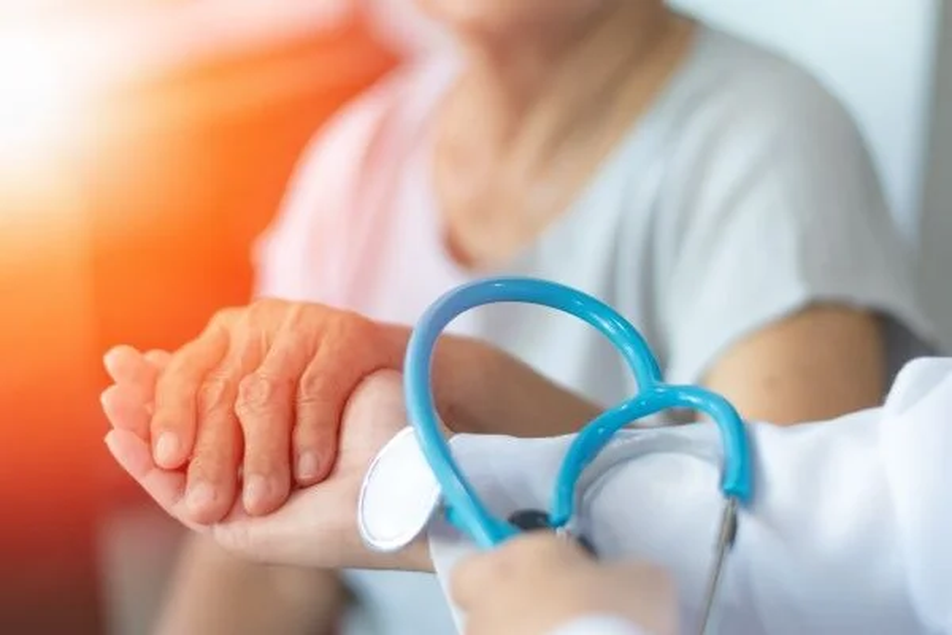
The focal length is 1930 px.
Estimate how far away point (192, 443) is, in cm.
81.3
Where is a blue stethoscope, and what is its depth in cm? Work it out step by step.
Pixel: (589, 434)
Edge pixels: (405, 361), (751, 475)
Size in the image = √((751 - 405)² + (475 - 361)²) = 364 px
True size ≈ 13.7 cm
Depth = focal length · true size / size in the image = 1930 · 13.7 / 364 = 72.6 cm
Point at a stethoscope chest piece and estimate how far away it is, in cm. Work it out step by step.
Pixel: (397, 496)
Edge pixels: (383, 551), (413, 431)
Size in the image = √((413 - 383)² + (551 - 431)²) = 124 px
True size ≈ 4.8 cm
Depth = focal length · true size / size in the image = 1930 · 4.8 / 124 = 74.7 cm
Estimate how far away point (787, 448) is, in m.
0.742
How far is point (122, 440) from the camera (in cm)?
81.8
